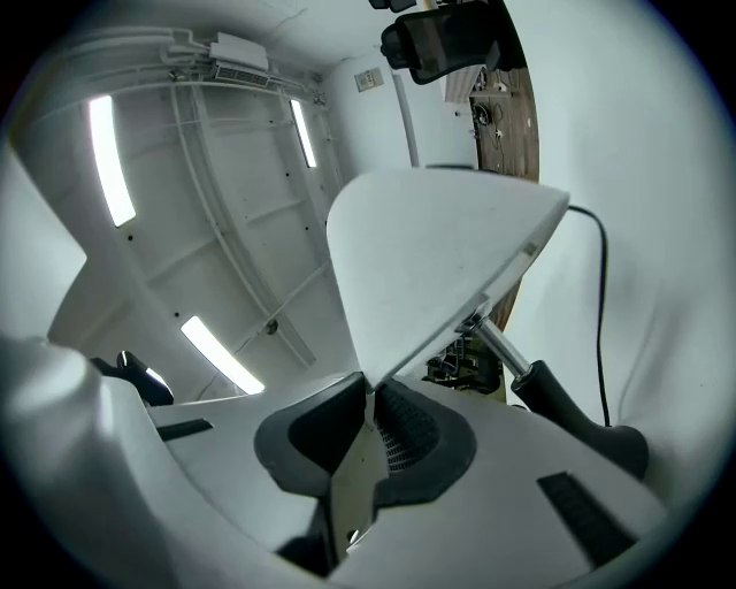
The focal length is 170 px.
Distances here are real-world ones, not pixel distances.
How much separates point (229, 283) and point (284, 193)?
6.013 feet

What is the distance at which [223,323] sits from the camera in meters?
1.995

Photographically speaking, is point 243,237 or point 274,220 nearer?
point 243,237

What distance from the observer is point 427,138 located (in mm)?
2819

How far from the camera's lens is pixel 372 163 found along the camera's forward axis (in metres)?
3.415

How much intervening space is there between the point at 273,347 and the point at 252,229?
1999 mm

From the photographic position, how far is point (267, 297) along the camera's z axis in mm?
2606

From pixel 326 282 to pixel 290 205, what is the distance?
1.854m

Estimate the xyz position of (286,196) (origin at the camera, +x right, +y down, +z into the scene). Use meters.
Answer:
(-1.536, -1.709, 2.789)

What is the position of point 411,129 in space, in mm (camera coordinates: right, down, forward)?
(830, -3271, 2760)

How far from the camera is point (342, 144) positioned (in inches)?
128.15

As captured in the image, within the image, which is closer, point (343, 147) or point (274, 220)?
point (274, 220)

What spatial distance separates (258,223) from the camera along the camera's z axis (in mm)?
2366

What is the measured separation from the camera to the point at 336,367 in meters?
3.282

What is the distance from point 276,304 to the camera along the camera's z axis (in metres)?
2.696

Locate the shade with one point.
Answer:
(426, 264)

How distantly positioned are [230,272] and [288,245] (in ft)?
3.770

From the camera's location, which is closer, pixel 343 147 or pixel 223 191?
pixel 223 191
